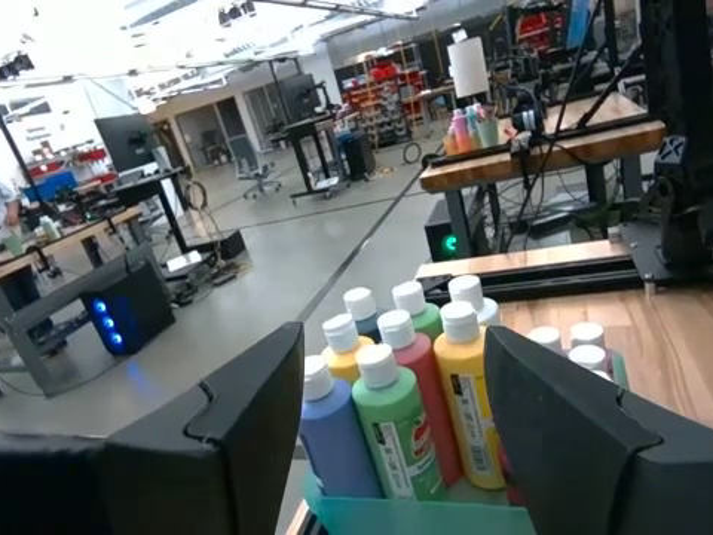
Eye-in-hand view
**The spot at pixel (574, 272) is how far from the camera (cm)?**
70.3 centimeters

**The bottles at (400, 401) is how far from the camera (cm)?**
33.7 centimeters

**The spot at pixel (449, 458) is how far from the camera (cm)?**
40.4 centimeters

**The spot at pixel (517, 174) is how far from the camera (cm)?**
158.5 centimeters

